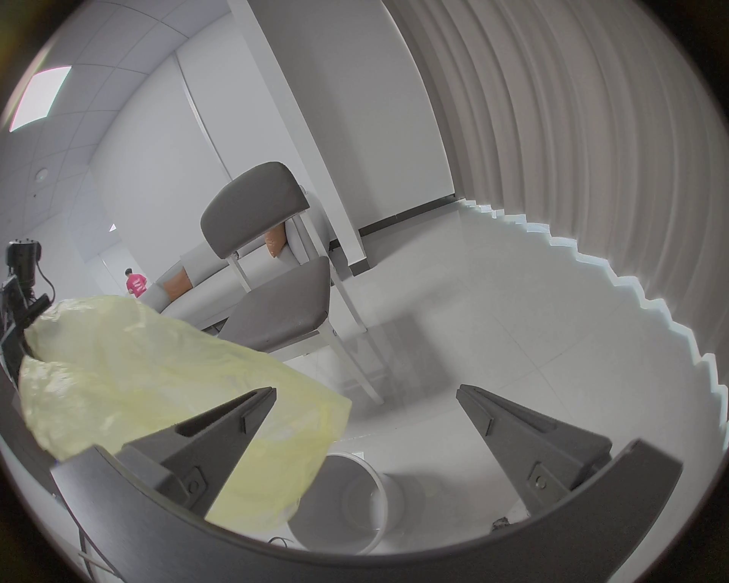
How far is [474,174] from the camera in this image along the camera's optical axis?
133.2 centimetres

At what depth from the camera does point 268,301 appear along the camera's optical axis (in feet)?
1.734

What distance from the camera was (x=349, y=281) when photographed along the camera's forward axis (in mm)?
1361

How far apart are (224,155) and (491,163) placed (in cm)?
228.9

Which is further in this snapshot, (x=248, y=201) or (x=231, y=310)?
(x=231, y=310)

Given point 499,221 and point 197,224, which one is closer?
point 499,221

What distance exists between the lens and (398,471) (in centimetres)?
42.8

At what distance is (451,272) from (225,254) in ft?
3.477

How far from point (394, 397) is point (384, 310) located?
456 millimetres

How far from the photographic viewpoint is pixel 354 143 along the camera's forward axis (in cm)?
150.0

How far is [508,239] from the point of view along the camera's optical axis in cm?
103.6

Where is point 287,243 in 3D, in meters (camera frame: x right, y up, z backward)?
(-0.502, 0.319, -1.212)

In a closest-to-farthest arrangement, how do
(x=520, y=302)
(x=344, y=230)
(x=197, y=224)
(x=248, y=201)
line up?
1. (x=248, y=201)
2. (x=520, y=302)
3. (x=344, y=230)
4. (x=197, y=224)

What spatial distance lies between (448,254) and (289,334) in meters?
1.080

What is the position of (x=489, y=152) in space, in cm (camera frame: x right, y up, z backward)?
(88.4, 98.2, -105.5)

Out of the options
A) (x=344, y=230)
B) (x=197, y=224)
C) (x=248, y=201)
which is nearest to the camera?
(x=248, y=201)

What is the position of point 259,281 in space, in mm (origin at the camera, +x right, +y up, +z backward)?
(-737, 81, -1284)

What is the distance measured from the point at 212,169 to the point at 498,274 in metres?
2.501

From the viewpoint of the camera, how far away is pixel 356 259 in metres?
1.361

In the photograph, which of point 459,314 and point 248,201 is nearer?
point 248,201

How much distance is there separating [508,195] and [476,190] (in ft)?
1.261

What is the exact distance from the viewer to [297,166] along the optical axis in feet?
5.071

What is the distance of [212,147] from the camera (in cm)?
132.1
